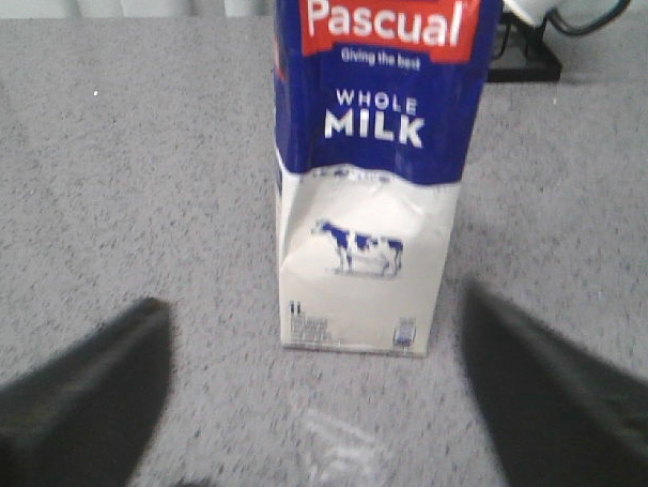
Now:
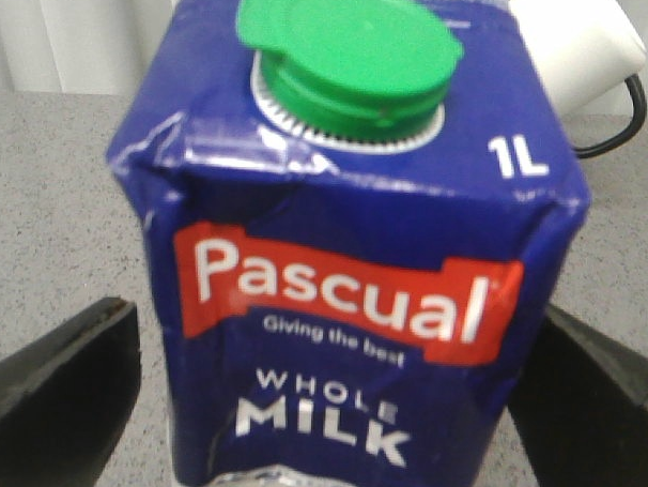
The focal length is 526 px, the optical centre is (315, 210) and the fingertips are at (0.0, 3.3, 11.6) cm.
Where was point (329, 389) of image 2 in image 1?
[378, 98]
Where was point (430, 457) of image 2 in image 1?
[436, 138]
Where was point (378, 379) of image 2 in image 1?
[405, 83]
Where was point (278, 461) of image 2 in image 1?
[347, 161]
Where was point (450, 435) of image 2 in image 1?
[447, 118]
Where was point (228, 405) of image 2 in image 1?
[320, 114]
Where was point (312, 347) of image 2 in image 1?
[369, 69]
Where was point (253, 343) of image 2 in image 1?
[335, 71]
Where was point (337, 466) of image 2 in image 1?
[382, 160]
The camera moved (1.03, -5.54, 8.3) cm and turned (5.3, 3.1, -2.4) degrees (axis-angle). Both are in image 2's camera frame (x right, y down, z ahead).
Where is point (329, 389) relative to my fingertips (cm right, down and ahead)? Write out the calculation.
In image 1: (378, 98)
Lens distortion: small
Corrected for the turn = (378, 98) rotated by (-5.3, -3.1, 2.4) degrees = (352, 151)
Parallax in y = 151 − 389 = -238 px
Pixels from centre = 151 − 210 = -59 px
Depth = (focal length × move down − pixels from centre × move ahead) / parallax = (526 × (-5.54) − (-59) × 8.3) / (-238) = (-2914.04 − (-489.7)) / (-238) = -2424.34 / (-238) = 10.2 cm
Right of the camera = (x − centre x) × depth / focal length = (329 − 315) × 10.2 / 526 = 0.3 cm
Down from the camera = (y − centre y) × depth / focal length = (389 − 210) × 10.2 / 526 = 3.5 cm
From the fingertips = (right, down, depth) − fingertips = (0.3, 3.5, 10.2) − (0.0, 3.3, 11.6) = (0.3, 0.2, -1.4) cm
Is that point where the fingertips would close? yes
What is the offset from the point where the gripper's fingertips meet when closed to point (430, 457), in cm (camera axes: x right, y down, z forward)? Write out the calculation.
In image 1: (436, 138)
Lens distortion: small
Corrected for the turn = (436, 138) rotated by (-5.3, -3.1, 2.4) degrees = (407, 192)
Parallax in y = 192 − 457 = -265 px
Pixels from centre = 192 − 210 = -18 px
Depth = (focal length × move down − pixels from centre × move ahead) / parallax = (526 × (-5.54) − (-18) × 8.3) / (-265) = (-2914.04 − (-149.4)) / (-265) = -2764.64 / (-265) = 10.4 cm
Right of the camera = (x − centre x) × depth / focal length = (430 − 315) × 10.4 / 526 = 2.3 cm
Down from the camera = (y − centre y) × depth / focal length = (457 − 210) × 10.4 / 526 = 4.9 cm
From the fingertips = (right, down, depth) − fingertips = (2.3, 4.9, 10.4) − (0.0, 3.3, 11.6) = (2.3, 1.6, -1.2) cm
Is that point where the fingertips would close? maybe
